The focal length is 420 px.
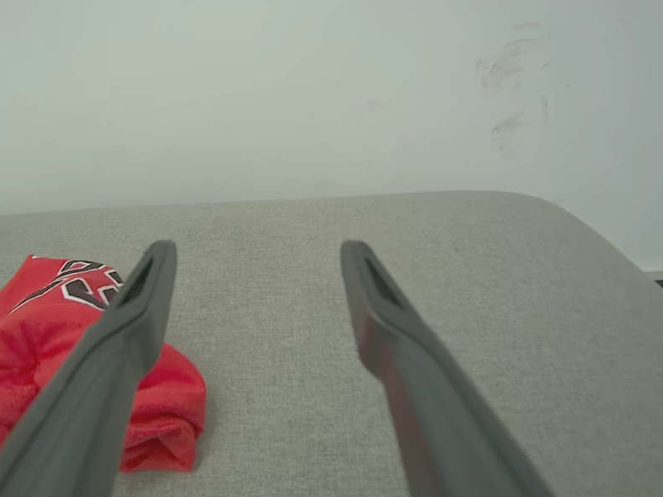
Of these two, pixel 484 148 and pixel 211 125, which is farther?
pixel 484 148

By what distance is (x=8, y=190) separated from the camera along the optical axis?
628 mm

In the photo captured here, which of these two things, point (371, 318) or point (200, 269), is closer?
point (371, 318)

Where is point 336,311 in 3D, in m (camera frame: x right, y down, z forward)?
(0.003, 0.049, 0.335)

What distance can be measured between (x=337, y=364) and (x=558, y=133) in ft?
1.971

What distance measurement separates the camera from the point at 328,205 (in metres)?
0.498

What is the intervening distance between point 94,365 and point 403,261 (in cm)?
34.8

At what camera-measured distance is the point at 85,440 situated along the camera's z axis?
2.25 inches

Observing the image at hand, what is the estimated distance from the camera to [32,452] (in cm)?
5.2

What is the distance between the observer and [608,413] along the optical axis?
285 mm

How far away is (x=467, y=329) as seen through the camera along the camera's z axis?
333 millimetres

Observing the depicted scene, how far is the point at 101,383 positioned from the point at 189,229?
391 millimetres

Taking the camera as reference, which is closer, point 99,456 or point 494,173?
point 99,456

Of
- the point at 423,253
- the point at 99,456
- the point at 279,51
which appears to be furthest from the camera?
the point at 279,51

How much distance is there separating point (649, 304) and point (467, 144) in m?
0.383

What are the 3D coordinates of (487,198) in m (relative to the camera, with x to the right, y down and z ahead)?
(0.185, -0.062, 0.536)

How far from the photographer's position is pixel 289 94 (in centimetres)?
61.3

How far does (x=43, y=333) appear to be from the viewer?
0.685 feet

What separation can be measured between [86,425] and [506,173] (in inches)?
30.02

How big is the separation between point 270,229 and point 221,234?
0.052 m

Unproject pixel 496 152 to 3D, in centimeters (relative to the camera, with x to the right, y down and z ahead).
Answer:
(26.2, -15.6, 71.1)

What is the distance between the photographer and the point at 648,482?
0.825ft

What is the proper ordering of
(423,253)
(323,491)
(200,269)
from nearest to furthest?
(323,491) → (200,269) → (423,253)
